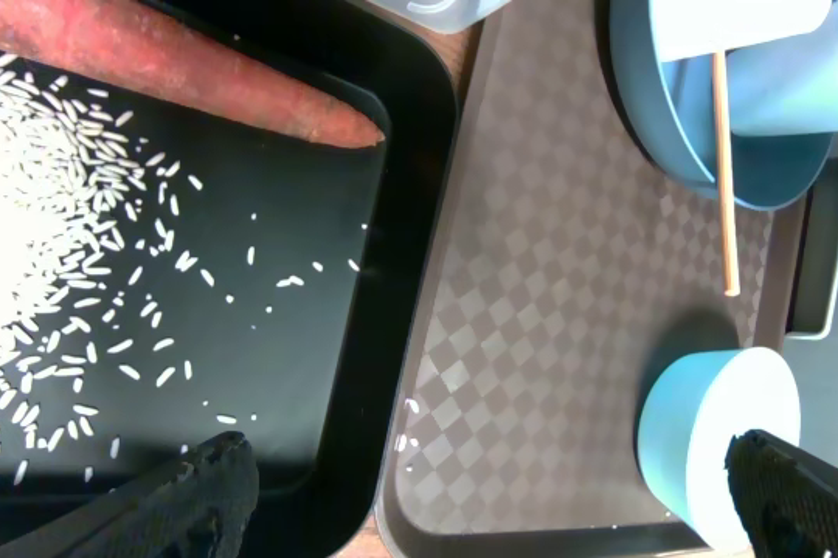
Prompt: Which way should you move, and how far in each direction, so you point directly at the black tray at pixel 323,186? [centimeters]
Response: 6.4 to the left, 1.9 up

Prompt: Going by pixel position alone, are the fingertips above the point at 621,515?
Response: yes

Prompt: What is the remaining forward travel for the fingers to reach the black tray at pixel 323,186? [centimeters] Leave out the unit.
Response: 12.1

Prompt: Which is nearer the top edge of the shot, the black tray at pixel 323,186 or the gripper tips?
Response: the black tray at pixel 323,186

